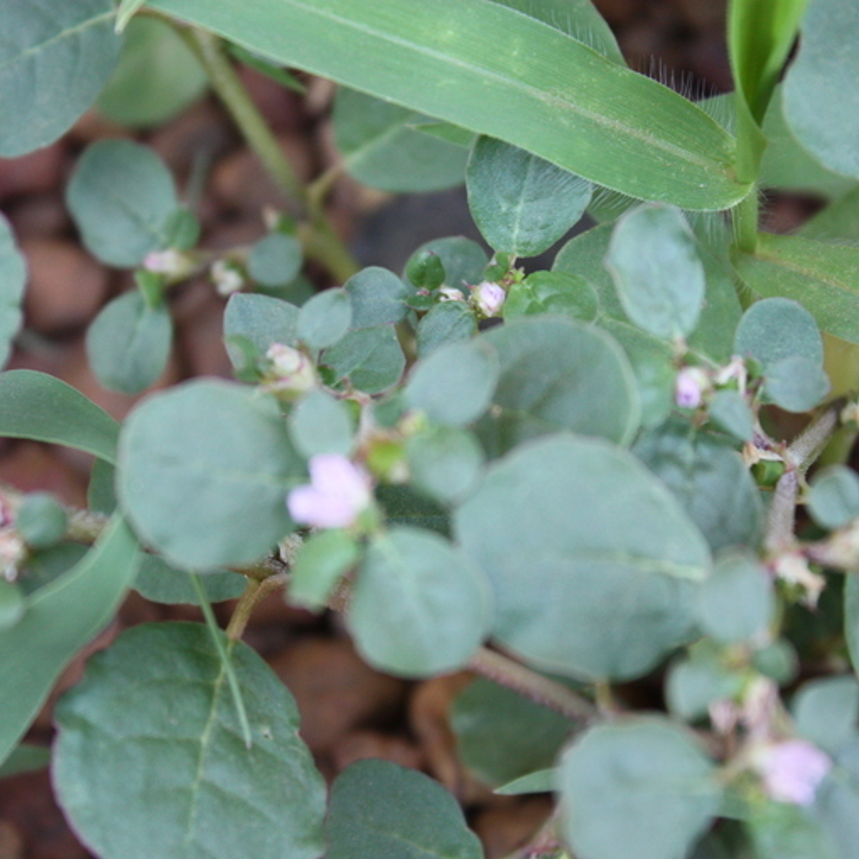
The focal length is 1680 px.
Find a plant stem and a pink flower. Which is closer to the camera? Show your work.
Plant stem: pixel (794, 476), depth ≈ 15.7 cm
Pink flower: pixel (331, 493), depth ≈ 13.1 cm
Comparison: 13.1 < 15.7
Answer: pink flower
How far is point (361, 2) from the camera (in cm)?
16.6
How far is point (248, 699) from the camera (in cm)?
16.2
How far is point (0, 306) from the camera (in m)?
0.145
